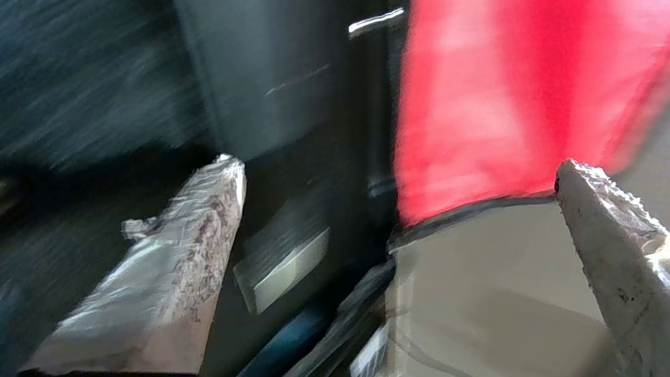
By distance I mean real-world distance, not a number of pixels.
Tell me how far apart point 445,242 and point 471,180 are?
0.236m

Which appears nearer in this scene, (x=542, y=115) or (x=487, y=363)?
(x=542, y=115)

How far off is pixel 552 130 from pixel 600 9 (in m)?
0.076

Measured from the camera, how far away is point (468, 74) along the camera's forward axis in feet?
0.738

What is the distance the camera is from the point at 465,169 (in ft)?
0.875

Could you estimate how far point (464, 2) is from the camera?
0.198m

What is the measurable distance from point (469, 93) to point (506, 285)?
12.11 inches

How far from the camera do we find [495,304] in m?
0.495

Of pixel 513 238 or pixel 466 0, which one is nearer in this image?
pixel 466 0

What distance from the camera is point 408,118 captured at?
0.776 feet

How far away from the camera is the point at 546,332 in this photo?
45.5 centimetres

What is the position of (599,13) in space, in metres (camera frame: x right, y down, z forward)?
(0.138, -0.092, 0.209)

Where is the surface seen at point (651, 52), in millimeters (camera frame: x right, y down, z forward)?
(182, -79, 226)

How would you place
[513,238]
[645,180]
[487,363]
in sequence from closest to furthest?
[645,180] < [513,238] < [487,363]

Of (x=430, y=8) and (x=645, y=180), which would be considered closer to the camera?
(x=430, y=8)

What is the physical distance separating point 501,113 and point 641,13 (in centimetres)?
8.6

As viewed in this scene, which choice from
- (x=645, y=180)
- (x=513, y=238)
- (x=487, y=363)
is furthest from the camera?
(x=487, y=363)

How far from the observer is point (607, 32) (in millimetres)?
217

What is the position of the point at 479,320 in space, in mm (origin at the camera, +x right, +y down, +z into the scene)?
(190, 175, 532)

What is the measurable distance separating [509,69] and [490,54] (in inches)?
0.68

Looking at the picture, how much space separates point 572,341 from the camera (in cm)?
43.5

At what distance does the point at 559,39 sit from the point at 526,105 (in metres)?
0.041

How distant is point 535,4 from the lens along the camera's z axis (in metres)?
0.204
